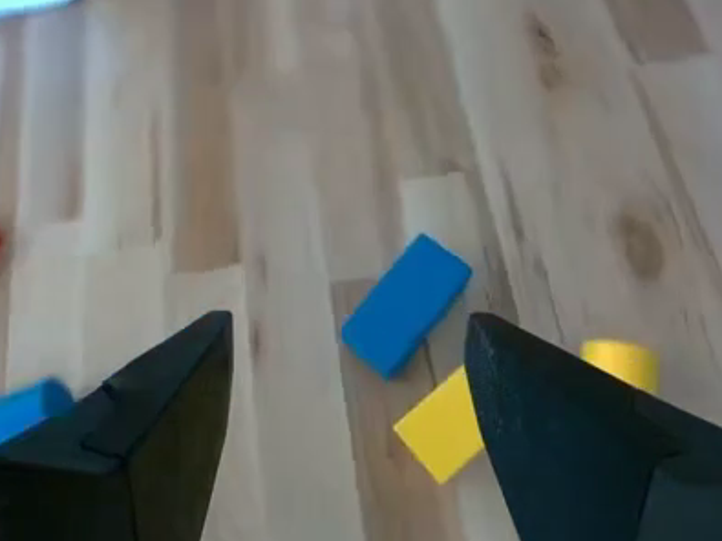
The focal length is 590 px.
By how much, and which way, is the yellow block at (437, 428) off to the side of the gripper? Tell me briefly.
Something like 43 millimetres to the right.
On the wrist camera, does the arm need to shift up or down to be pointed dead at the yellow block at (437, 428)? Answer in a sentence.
It has to go down to point at the yellow block at (437, 428).
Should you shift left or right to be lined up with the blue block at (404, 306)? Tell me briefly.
Looks like right.
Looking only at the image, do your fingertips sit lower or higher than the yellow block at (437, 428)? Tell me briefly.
In the image, the fingertips appear higher than the yellow block at (437, 428).
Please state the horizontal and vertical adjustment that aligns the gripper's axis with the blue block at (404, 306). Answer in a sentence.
The sideways and vertical offset from the gripper's axis to the blue block at (404, 306) is 33 millimetres to the right and 61 millimetres down.
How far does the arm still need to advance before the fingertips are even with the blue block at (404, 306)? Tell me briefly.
Looks like 139 millimetres.
